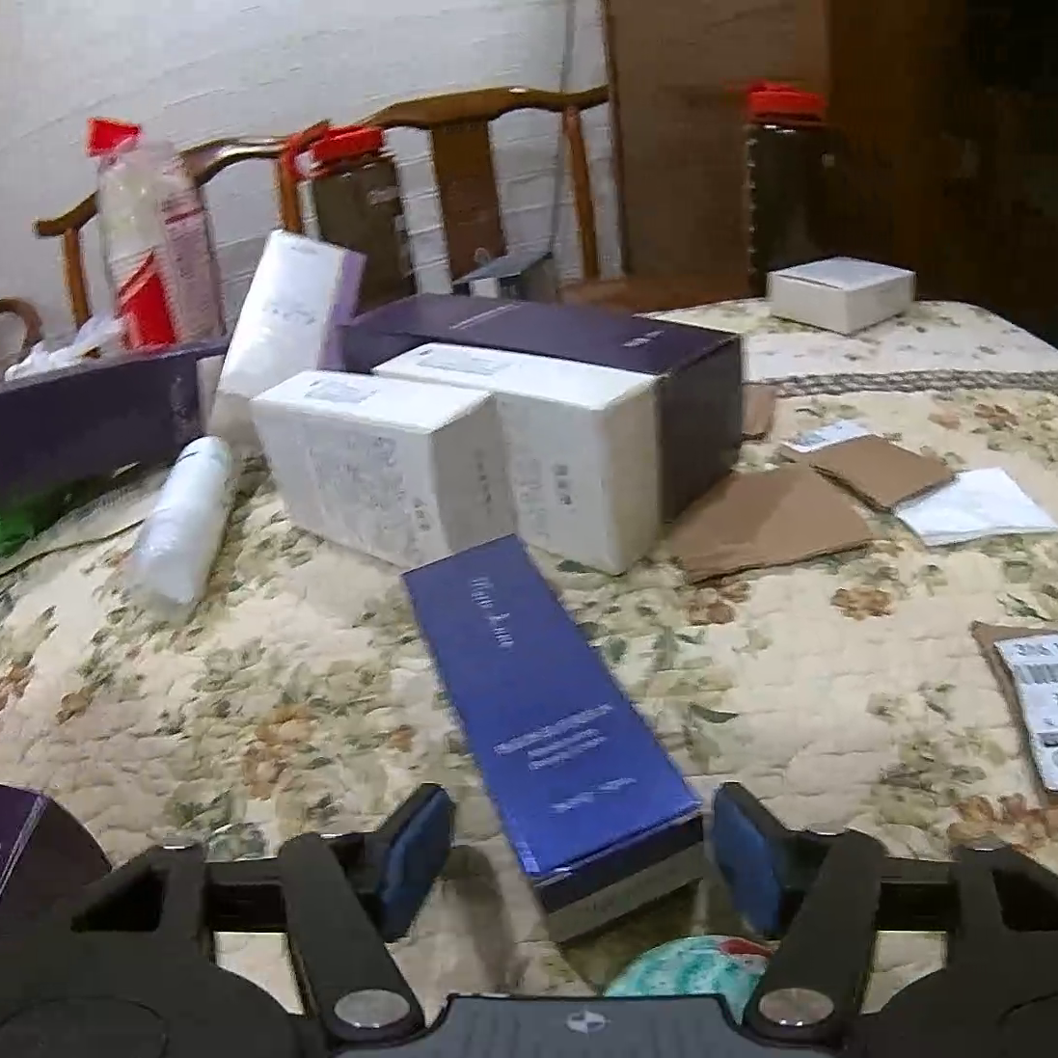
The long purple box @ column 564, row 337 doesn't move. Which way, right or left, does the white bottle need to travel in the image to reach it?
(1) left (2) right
(2) right
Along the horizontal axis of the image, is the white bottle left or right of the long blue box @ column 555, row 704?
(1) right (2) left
(2) left
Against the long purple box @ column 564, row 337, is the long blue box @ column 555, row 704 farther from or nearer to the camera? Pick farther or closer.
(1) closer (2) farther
(1) closer
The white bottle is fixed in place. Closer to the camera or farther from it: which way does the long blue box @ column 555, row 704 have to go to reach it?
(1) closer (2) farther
(2) farther
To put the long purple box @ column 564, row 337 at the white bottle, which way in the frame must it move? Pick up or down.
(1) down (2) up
(1) down
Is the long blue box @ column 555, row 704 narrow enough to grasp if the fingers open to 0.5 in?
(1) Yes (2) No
(2) No
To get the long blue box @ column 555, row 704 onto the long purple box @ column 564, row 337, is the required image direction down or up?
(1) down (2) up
(2) up
